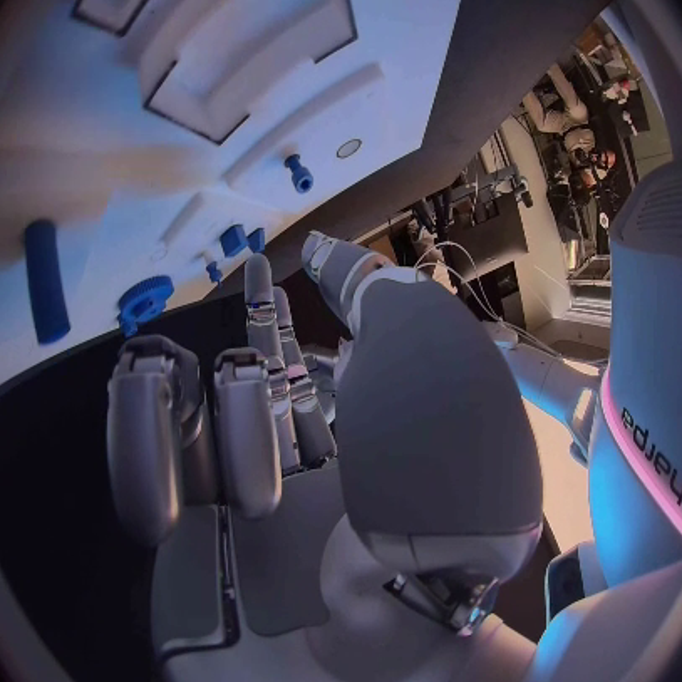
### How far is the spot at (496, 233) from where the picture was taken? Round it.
117 centimeters

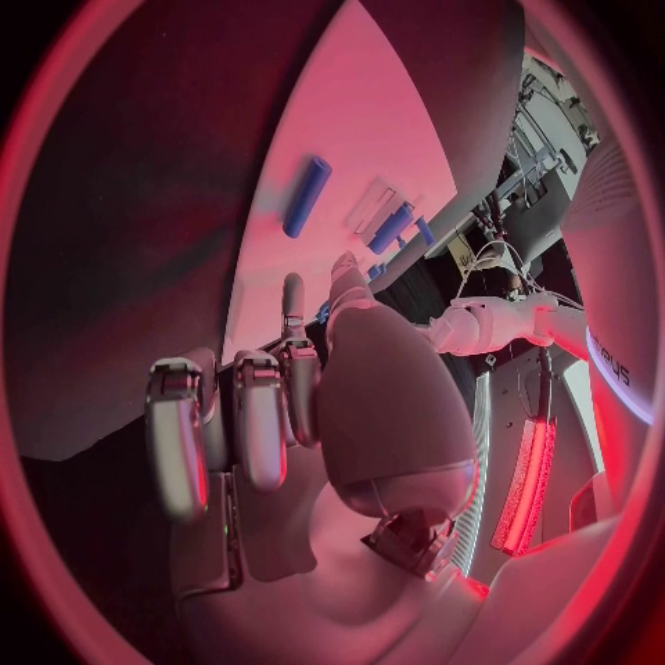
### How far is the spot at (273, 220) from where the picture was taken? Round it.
13 centimeters

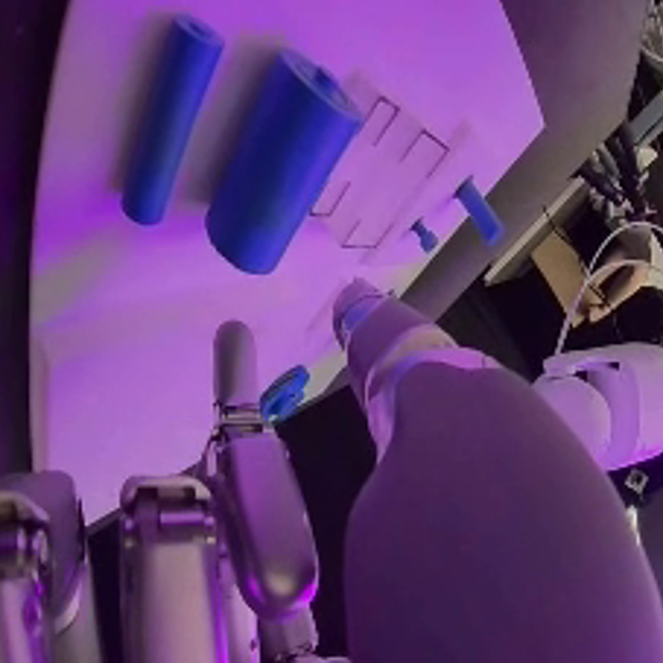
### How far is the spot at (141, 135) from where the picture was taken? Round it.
10 centimeters

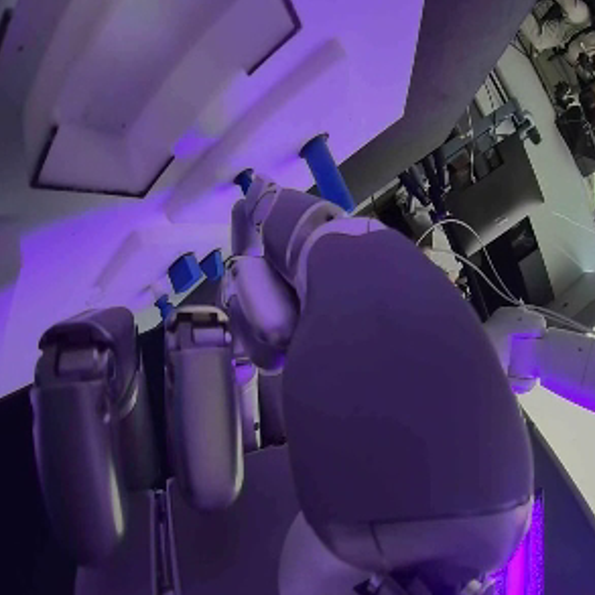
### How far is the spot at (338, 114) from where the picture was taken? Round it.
15 centimeters

